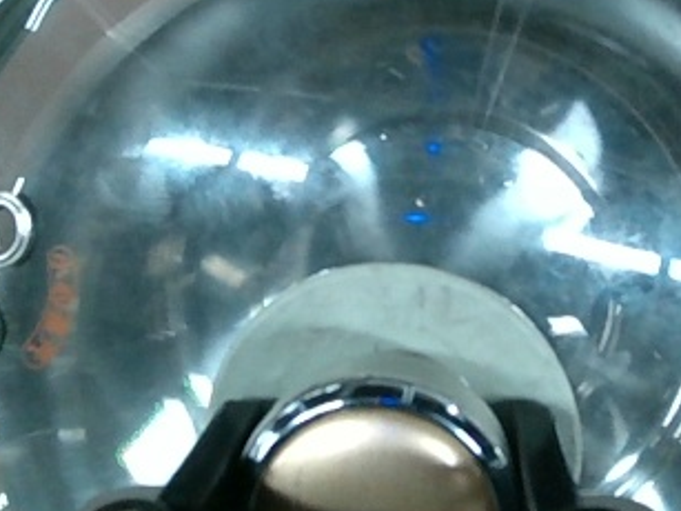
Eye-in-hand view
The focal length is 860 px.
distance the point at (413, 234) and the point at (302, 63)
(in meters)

0.045 meters.

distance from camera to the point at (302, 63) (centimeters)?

18.4 centimeters.

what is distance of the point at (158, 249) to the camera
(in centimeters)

19.6 centimeters.

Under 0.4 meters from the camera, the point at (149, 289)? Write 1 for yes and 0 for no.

1

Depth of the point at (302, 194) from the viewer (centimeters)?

19.1 centimeters.

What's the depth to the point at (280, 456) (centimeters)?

13.6 centimeters.

